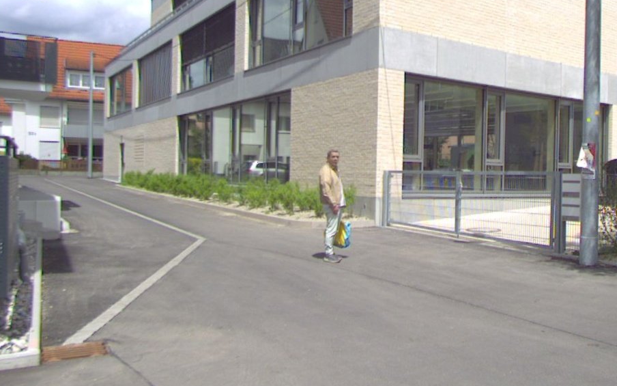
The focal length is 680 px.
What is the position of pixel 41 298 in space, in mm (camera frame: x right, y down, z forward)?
(-2666, 1015, 7190)

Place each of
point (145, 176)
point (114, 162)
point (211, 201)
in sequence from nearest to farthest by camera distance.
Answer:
point (211, 201)
point (145, 176)
point (114, 162)

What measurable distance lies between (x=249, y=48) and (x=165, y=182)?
6.82 m

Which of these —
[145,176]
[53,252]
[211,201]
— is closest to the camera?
[53,252]

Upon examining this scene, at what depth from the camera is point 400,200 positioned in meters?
15.8

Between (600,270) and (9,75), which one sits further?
(9,75)

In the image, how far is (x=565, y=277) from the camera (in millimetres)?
8653

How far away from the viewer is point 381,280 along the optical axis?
345 inches

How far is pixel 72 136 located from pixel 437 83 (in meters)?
43.7

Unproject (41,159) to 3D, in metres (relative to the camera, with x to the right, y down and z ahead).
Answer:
(-19.95, -2.48, 53.63)

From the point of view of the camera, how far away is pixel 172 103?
3197cm

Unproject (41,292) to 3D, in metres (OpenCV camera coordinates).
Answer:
(-2.79, 1.00, 7.52)

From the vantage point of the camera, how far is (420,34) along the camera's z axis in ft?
53.8

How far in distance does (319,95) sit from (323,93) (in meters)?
0.21

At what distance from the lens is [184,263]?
10.3m

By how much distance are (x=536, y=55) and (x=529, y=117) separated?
5.82 meters

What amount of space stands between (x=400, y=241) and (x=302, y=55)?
8529 mm

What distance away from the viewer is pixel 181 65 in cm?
3136

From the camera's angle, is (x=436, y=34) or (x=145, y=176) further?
(x=145, y=176)

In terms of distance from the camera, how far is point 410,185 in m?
14.9

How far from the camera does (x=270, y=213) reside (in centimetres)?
1701

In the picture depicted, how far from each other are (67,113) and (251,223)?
4620 cm

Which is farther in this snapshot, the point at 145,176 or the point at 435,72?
the point at 145,176
